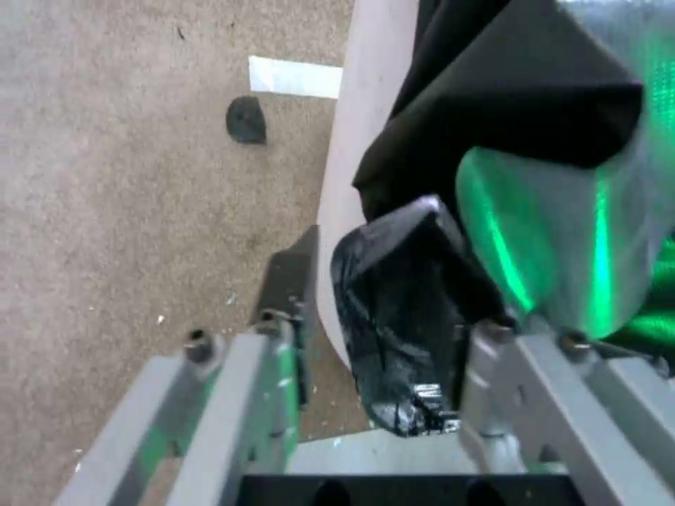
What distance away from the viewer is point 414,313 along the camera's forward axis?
0.115 metres

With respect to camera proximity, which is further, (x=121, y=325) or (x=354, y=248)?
(x=121, y=325)

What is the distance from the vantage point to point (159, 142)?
1.250 feet

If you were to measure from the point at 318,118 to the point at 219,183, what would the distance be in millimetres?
148

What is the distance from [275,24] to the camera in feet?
1.651

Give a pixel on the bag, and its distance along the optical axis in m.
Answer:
[401, 308], 0.118 m

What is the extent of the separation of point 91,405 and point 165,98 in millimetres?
263

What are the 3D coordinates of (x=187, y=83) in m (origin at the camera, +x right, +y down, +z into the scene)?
(-0.182, -0.160, 0.420)

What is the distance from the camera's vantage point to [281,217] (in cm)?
38.1

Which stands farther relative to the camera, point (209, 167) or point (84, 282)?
point (209, 167)

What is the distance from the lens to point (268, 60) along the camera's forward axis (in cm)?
46.9

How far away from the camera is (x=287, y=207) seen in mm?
387

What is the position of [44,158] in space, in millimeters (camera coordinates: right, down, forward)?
(-297, -75, 347)

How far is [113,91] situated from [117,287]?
7.30 inches

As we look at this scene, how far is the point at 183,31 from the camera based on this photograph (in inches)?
17.77

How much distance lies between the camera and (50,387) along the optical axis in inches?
11.23

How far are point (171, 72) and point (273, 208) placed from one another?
7.51 inches

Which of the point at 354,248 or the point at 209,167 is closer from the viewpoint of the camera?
the point at 354,248
